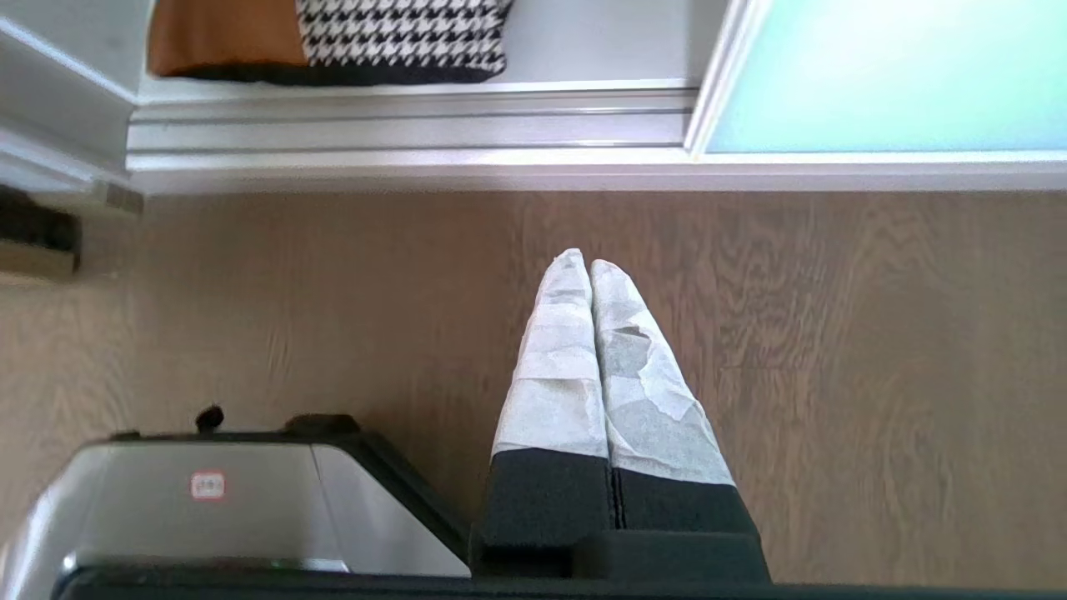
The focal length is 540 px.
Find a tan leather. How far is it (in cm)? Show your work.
Location: (205, 32)
Endpoints: (148, 38), (300, 38)
Size in pixels = 300 - 148 = 152 px
Actual size ≈ 17.6 cm
Depth = focal length · actual size / size in pixels = 540 · 17.6 / 152 = 62.5 cm
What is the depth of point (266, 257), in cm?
75.5
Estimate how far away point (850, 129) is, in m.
0.528
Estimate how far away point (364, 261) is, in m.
0.738
